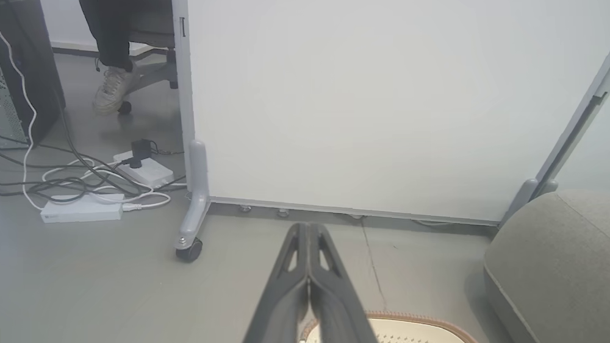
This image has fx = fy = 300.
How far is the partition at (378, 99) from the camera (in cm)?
75.6
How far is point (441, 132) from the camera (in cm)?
77.7
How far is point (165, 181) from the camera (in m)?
1.006
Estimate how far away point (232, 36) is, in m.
0.615
